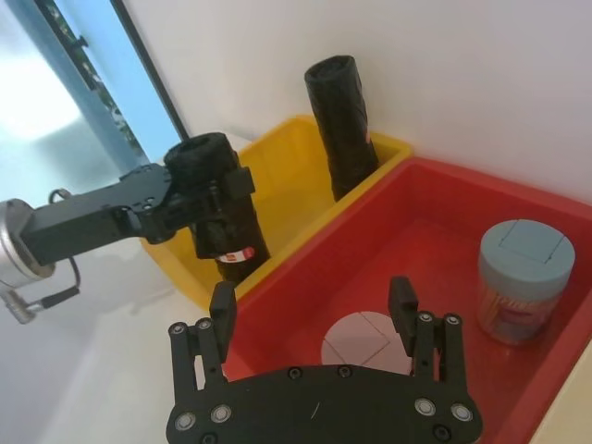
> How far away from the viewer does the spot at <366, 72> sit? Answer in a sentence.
The z-distance from the camera to the spot at <366, 72> is 34.0 cm.
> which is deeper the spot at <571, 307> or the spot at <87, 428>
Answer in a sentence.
Seen from the camera, of the spot at <571, 307> and the spot at <87, 428> the further one is the spot at <87, 428>.
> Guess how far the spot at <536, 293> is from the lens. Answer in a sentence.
Relative to the camera, the spot at <536, 293> sits at a depth of 20.6 cm.
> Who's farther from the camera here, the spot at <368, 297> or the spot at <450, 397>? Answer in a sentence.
Of the spot at <368, 297> and the spot at <450, 397>, the more remote from the camera is the spot at <368, 297>.
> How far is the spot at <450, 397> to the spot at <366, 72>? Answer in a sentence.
The vector from the spot at <450, 397> to the spot at <366, 72> has a length of 30.4 cm.
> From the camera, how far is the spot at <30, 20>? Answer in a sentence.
Relative to the camera, the spot at <30, 20> sits at a depth of 152.1 cm.
